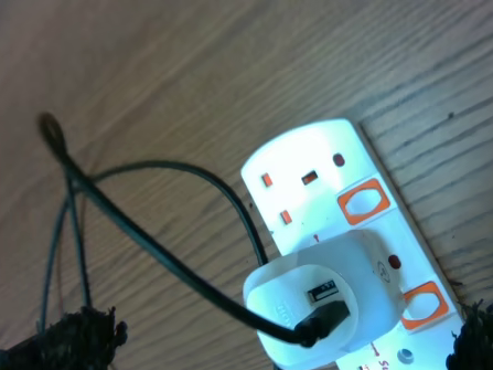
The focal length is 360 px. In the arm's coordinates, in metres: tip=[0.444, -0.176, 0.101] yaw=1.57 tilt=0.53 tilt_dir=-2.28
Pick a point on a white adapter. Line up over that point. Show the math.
White adapter: pixel (334, 271)
Where the gripper would land: (342, 275)
Gap right in the image ~ -0.004 m
Gap up in the image ~ 0.001 m
Image right, in the arm's axes = (cos(yaw), sin(yaw)) = (cos(1.57), sin(1.57)) = (0.001, 1.000)
Image up, in the arm's axes = (-sin(yaw), cos(yaw)) = (-1.000, 0.001)
Move = gap right * image right + gap up * image up = -0.004 * (0.001, 1.000) + 0.001 * (-1.000, 0.001) = (-0.001, -0.004) m
Target = tip + move = (0.444, -0.176) + (-0.001, -0.004) = (0.443, -0.180) m
Length of the move = sqrt((-0.001)**2 + (-0.004)**2) = 0.004 m
Lined up already (within 0.02 m)? 0.004 < 0.02, so yes
